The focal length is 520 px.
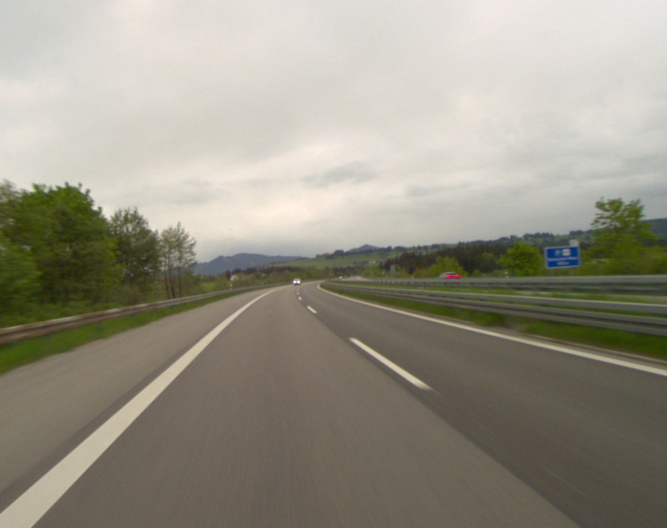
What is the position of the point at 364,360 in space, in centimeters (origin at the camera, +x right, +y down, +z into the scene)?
(53, 197, 1073)

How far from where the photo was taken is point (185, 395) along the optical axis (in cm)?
742

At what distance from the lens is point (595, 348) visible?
11.4 meters

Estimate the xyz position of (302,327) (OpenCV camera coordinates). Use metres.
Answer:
(-1.27, 2.24, 18.08)

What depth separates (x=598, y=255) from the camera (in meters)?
63.2

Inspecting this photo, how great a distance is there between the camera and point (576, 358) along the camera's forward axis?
1103 centimetres

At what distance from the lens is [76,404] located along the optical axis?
6.84 metres

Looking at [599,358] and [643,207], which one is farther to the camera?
[643,207]

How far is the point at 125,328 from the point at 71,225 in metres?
18.0

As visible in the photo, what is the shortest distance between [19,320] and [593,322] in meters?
17.9

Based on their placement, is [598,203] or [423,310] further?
[598,203]

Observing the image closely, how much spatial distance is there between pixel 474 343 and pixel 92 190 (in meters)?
29.6

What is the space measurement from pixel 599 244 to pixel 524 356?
5807cm

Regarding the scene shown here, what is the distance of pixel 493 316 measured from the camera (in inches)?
682

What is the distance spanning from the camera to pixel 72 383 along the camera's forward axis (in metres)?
8.27

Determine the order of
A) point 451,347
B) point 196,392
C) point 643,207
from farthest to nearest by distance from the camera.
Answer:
point 643,207, point 451,347, point 196,392

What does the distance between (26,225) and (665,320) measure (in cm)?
2577

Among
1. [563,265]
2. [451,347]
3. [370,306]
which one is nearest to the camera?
[451,347]

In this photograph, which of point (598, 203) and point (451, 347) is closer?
point (451, 347)

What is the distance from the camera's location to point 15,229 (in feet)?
75.3

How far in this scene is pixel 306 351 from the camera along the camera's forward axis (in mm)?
12247

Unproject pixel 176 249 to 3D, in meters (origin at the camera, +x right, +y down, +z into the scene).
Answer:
(-18.51, -1.61, 57.93)

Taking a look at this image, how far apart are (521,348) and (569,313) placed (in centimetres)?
194
